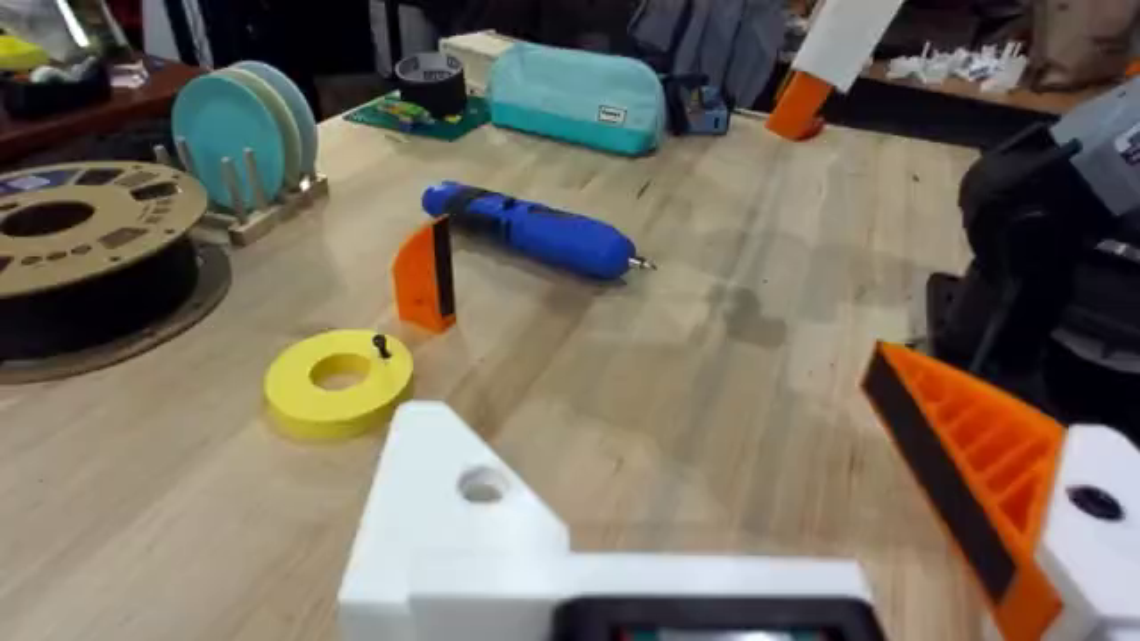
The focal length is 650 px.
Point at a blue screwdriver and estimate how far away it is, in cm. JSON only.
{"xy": [537, 228], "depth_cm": 52.9}
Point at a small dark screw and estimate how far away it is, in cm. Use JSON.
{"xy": [378, 344], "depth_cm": 41.3}
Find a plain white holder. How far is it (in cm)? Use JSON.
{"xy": [447, 519], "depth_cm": 12.0}
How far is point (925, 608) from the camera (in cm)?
30.8
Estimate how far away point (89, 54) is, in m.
1.24
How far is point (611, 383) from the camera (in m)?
0.43
